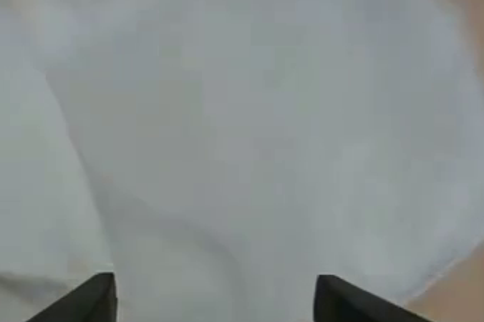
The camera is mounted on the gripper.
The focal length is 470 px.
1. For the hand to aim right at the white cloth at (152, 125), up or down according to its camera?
up
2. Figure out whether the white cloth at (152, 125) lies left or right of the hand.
left
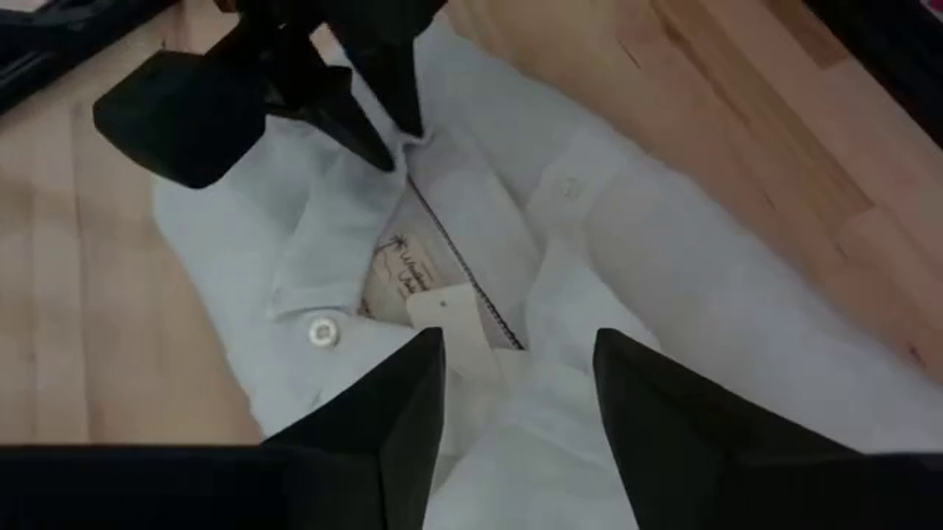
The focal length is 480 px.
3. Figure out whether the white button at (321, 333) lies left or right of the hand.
left
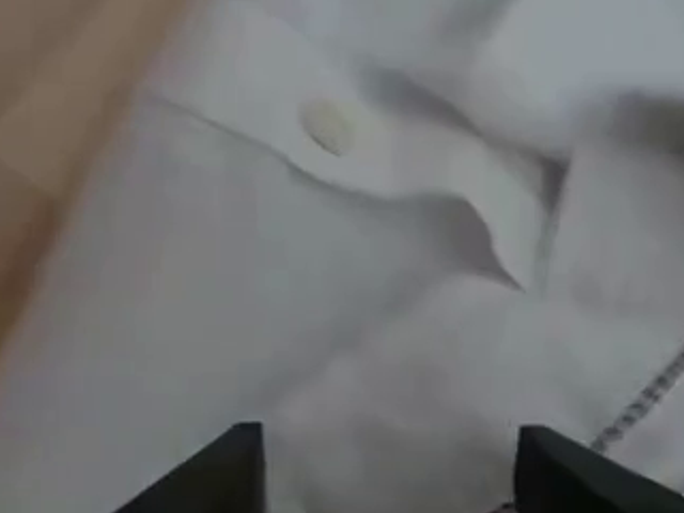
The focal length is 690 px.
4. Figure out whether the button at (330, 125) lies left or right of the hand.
left
